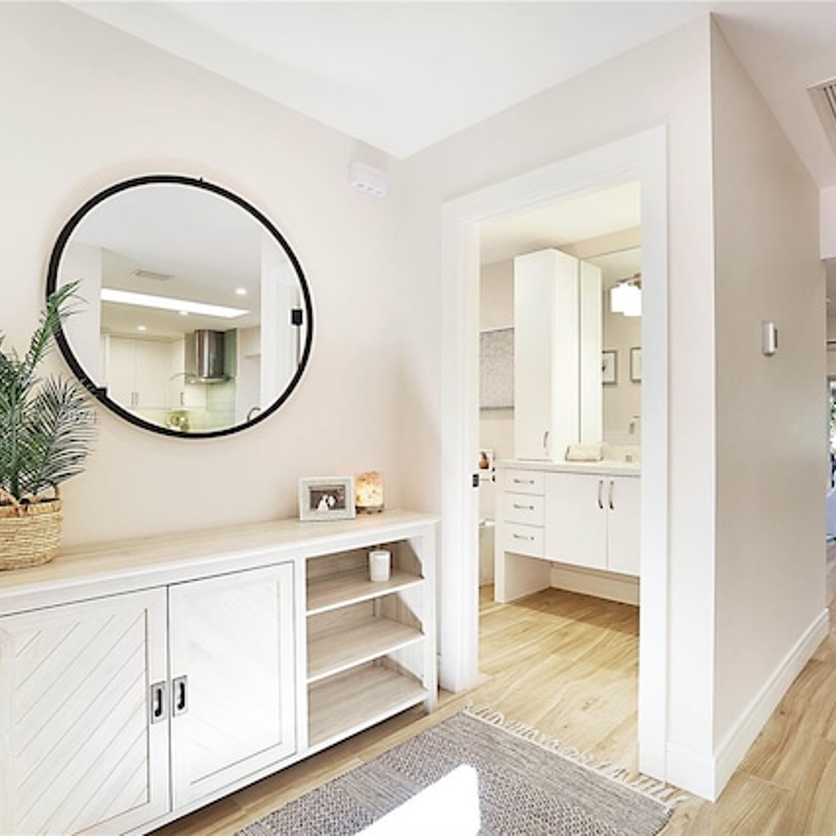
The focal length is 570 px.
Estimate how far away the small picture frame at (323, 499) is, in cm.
228.3
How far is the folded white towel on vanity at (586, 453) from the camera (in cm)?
376.4
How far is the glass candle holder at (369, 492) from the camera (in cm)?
247.3
